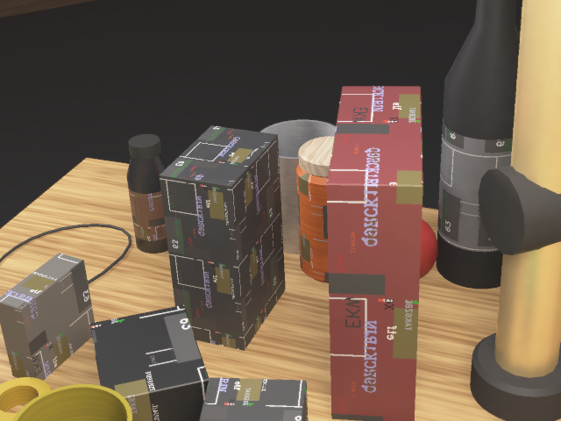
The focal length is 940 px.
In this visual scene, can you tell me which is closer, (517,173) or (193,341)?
(517,173)

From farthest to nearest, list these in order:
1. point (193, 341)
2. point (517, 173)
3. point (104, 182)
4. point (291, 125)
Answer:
point (104, 182)
point (291, 125)
point (193, 341)
point (517, 173)

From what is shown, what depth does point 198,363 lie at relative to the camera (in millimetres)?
668

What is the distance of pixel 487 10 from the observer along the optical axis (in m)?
0.753

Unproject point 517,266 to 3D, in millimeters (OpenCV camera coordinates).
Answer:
(165, 39, 658)

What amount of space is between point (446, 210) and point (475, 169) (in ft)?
0.184

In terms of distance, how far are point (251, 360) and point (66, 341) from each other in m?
0.157

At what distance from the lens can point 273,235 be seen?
817 millimetres

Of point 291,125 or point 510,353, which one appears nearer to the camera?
point 510,353

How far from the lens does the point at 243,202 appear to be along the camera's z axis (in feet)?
2.429

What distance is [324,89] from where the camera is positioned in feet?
9.399

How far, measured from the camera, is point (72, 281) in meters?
0.777

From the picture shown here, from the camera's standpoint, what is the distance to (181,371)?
0.661 m

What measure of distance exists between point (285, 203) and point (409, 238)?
0.281 metres

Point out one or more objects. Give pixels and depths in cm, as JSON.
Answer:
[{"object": "box", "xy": [225, 233], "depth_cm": 73.8}, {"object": "bottle", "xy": [146, 193], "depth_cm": 89.9}]

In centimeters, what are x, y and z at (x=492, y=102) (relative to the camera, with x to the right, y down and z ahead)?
(17.2, -8.8, 76.6)

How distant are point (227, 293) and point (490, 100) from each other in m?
0.265

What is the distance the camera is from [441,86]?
2.847 metres
